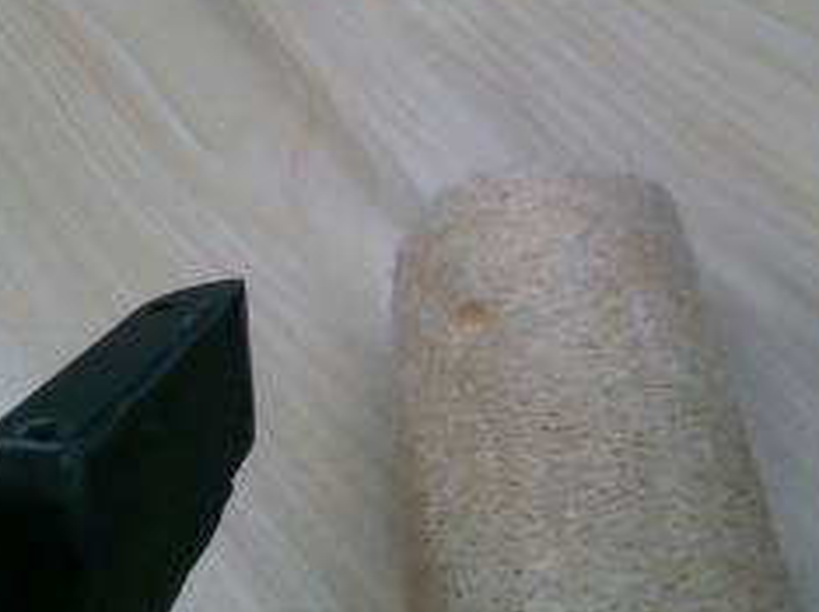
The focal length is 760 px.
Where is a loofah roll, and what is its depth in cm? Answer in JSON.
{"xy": [600, 568], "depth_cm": 8.0}
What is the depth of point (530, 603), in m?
0.080
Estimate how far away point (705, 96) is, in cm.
17.6
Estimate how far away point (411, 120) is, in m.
0.173
